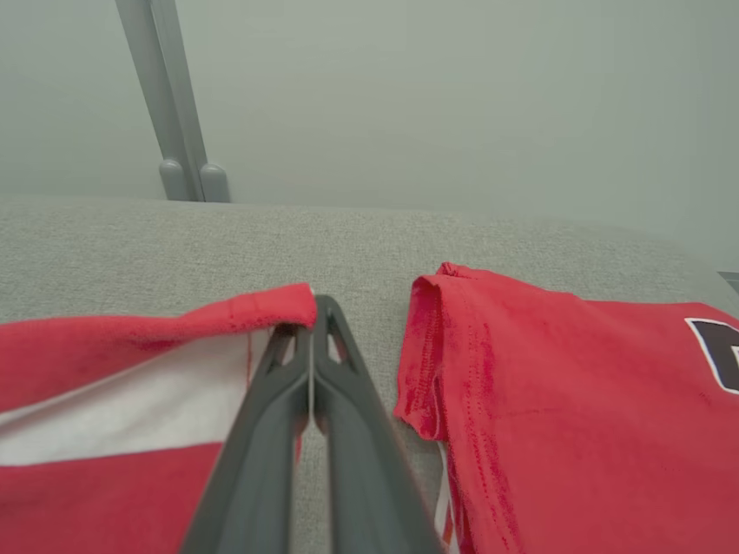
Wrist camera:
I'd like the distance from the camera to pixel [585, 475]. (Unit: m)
Roughly 0.185 m from the viewpoint.

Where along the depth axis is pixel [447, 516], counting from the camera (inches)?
I'd estimate 7.1 in.

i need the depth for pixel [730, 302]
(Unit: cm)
Approximately 33.4 cm.

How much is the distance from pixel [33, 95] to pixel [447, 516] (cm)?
Best guess: 73.8 cm.

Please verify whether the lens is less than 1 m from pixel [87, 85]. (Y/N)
Y

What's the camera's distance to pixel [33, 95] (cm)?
I'd say 55.1 cm.

